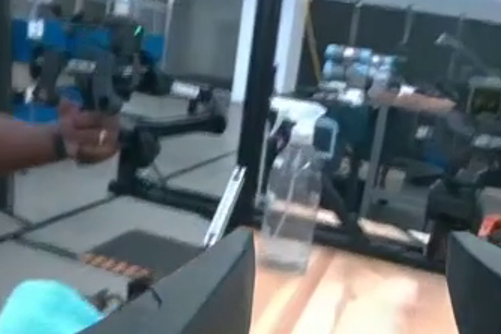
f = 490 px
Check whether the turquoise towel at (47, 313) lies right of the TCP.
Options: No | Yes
No

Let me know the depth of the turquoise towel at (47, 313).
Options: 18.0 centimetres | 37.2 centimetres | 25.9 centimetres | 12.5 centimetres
25.9 centimetres

